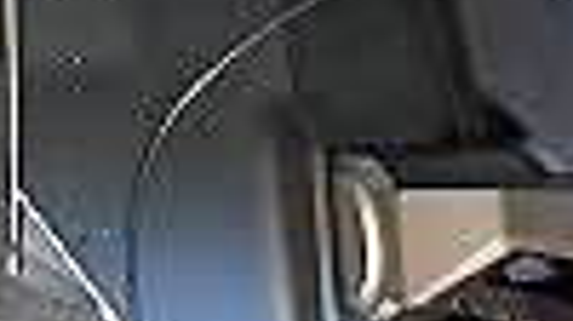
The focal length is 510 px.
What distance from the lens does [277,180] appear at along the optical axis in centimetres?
42.0

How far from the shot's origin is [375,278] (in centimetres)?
35.7

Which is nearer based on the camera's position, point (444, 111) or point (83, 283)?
point (83, 283)

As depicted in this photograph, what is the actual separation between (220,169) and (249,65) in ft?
0.307

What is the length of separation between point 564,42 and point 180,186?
0.437 metres

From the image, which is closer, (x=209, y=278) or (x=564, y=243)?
(x=564, y=243)

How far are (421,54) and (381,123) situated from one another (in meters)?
0.096

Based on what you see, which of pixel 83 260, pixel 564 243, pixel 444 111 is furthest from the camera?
pixel 444 111

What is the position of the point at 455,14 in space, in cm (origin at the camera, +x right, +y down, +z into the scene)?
(17.0, -14.8, 53.3)

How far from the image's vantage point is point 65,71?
0.381 metres

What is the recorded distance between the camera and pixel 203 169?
0.406 metres

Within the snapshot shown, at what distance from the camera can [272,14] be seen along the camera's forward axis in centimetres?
45.2

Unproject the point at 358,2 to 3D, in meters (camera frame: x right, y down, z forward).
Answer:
(0.072, -0.162, 0.531)

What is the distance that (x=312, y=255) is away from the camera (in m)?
0.404

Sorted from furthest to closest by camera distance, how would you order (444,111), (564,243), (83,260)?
(444,111), (83,260), (564,243)

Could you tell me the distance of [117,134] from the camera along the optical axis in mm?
387

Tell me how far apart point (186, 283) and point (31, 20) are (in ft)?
0.771

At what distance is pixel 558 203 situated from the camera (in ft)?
0.815

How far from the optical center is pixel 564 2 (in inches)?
22.70

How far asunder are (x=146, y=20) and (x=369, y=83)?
22.2 cm

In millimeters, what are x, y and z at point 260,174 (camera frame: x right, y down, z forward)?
(-22, 12, 420)

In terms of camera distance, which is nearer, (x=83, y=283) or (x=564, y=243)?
(x=564, y=243)

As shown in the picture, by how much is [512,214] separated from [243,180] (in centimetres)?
20.8
